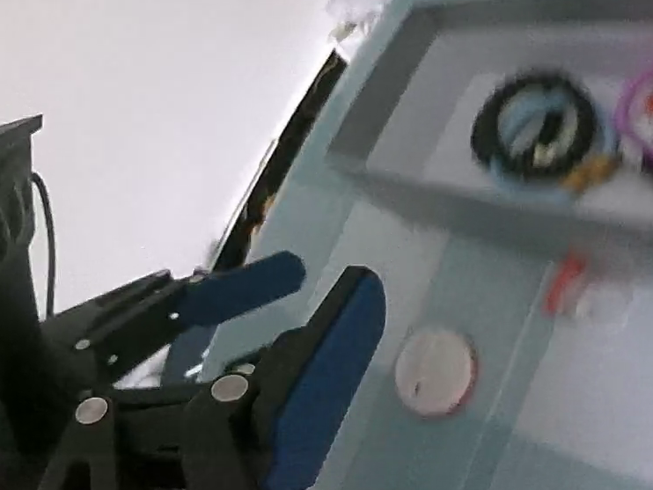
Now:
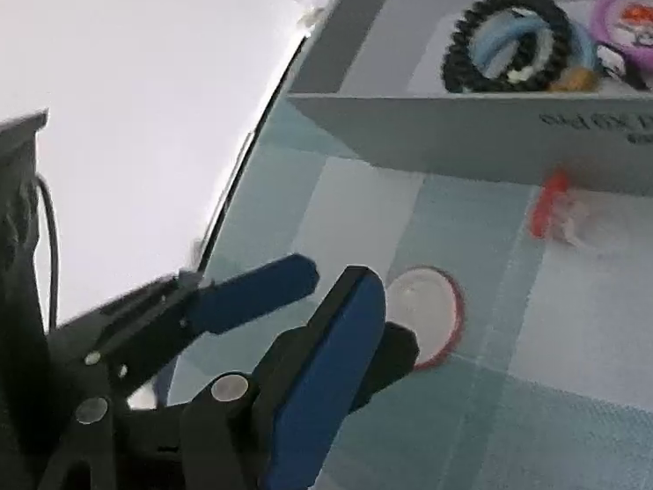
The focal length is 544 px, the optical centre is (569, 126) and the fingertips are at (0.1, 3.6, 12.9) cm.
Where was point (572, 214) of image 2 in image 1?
[584, 294]
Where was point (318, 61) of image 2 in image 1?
[352, 127]
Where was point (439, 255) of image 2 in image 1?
[457, 317]
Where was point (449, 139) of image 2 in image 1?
[472, 208]
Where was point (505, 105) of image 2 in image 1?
[528, 188]
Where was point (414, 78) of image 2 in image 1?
[444, 137]
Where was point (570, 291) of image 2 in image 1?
[575, 361]
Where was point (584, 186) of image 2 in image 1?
[597, 266]
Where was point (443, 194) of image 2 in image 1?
[464, 261]
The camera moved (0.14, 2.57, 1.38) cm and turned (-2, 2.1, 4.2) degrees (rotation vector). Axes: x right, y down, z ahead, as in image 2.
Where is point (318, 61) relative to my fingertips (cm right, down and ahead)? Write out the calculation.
Match in image 1: (352, 127)
Lens distortion: too large to triangulate
Depth by eye ≈ 22.0 cm
Right of the camera ≈ -11.1 cm
Down from the camera ≈ -2.9 cm
Offset = (right, down, depth) - fingertips = (-11.1, -2.9, 22.0) - (0.1, 3.6, 12.9) = (-11.2, -6.5, 9.1) cm
Between the fingers? no
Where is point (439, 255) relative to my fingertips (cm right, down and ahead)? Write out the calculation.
Match in image 1: (457, 317)
Lens distortion: too large to triangulate
Depth by eye ≈ 21.0 cm
Right of the camera ≈ -5.2 cm
Down from the camera ≈ 5.2 cm
Offset = (right, down, depth) - fingertips = (-5.2, 5.2, 21.0) - (0.1, 3.6, 12.9) = (-5.3, 1.6, 8.1) cm
Between the fingers? no
